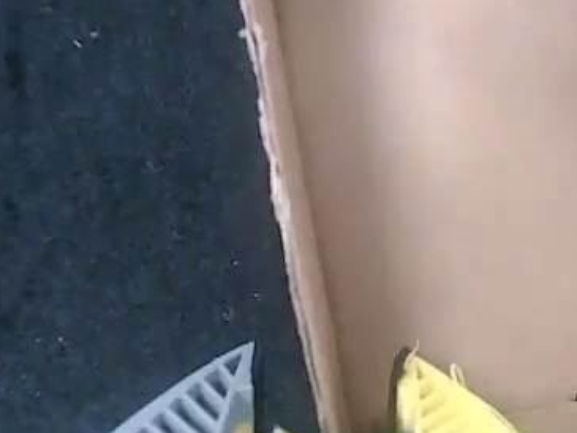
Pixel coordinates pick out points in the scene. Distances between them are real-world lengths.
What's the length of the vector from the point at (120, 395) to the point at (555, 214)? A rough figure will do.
103 mm

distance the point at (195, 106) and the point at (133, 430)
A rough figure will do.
71 mm

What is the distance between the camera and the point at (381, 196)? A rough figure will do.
160 mm

